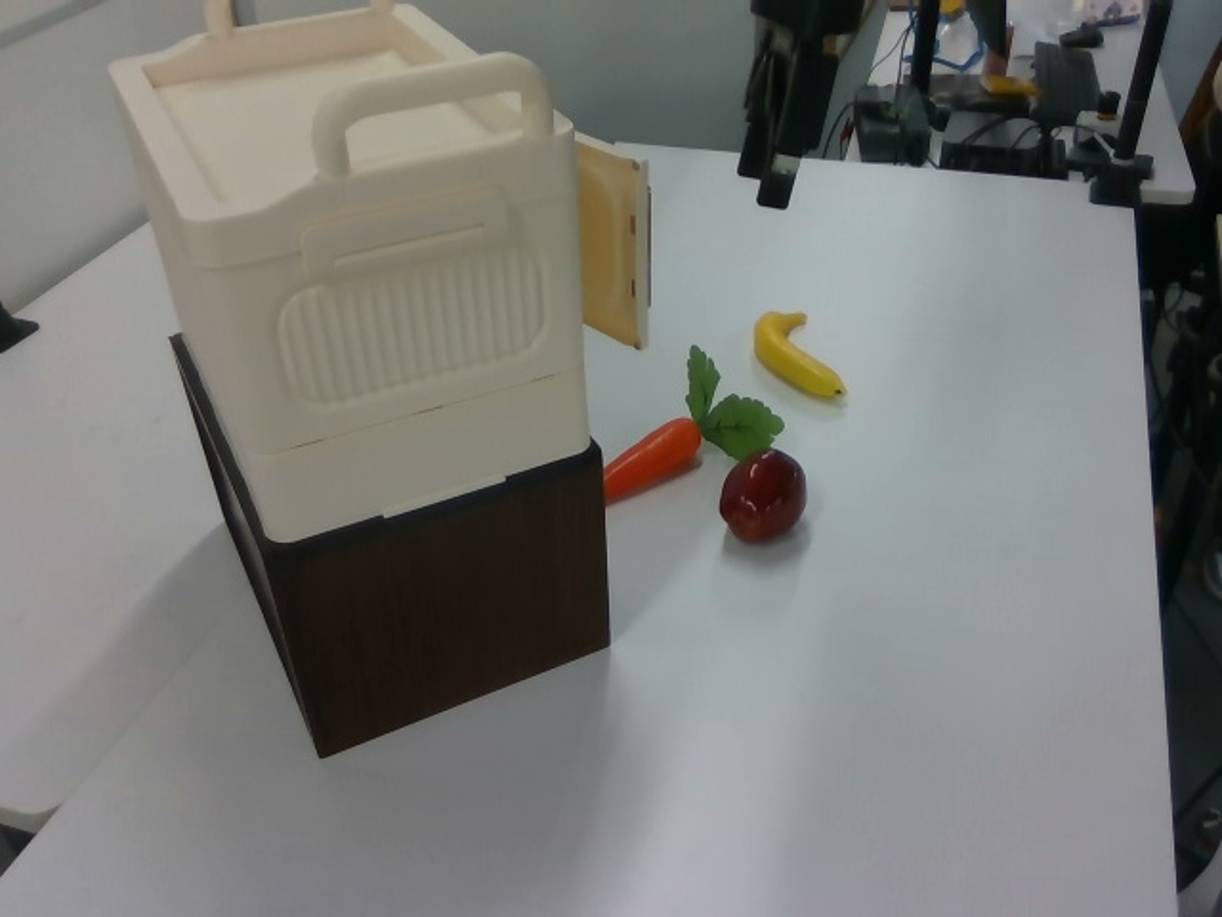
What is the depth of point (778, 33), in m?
0.82
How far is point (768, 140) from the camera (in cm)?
87.1
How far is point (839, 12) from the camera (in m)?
0.76
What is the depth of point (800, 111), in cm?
78.1
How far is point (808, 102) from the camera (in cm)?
74.9
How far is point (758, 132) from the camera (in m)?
0.87
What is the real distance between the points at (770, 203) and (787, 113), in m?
0.07
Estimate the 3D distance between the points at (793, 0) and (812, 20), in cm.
1.7
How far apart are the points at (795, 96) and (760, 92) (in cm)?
9.8
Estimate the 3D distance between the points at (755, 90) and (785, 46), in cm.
5.4
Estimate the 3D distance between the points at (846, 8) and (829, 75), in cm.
5.4
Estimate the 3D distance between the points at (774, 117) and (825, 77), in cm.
5.0
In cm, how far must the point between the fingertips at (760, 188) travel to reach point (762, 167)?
4.4
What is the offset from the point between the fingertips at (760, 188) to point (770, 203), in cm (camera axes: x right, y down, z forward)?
0.1, 2.1, -4.4
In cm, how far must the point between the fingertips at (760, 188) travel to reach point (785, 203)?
4.9
